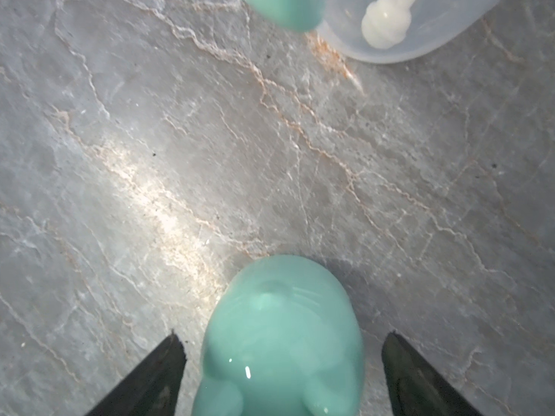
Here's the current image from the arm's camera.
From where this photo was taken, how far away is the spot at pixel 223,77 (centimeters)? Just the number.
12.0
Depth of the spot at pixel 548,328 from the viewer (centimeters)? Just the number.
11.7
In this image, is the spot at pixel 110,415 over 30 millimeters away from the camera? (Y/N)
Y.
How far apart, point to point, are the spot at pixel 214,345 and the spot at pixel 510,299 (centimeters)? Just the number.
13.4
